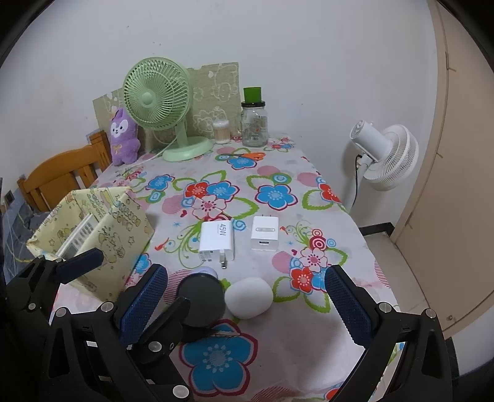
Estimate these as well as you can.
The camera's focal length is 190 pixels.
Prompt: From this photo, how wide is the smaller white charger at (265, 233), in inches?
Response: Just about 1.5 in.

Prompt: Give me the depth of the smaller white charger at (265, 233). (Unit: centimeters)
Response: It's roughly 25.8 cm from the lens.

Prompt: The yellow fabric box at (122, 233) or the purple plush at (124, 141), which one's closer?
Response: It looks like the yellow fabric box is nearer.

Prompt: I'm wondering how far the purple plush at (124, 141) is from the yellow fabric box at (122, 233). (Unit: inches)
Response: approx 19.1 in

